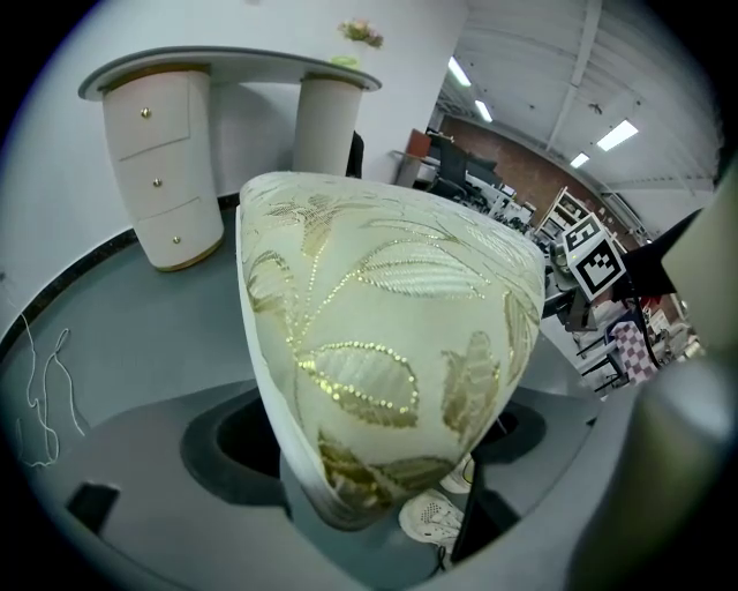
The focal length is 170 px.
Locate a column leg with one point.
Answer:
[324, 121]

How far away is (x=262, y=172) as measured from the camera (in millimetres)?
451

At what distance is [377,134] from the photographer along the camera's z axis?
0.543 meters

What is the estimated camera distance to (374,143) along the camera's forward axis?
1.877 ft

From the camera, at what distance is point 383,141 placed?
57.9 cm

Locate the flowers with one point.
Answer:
[360,34]
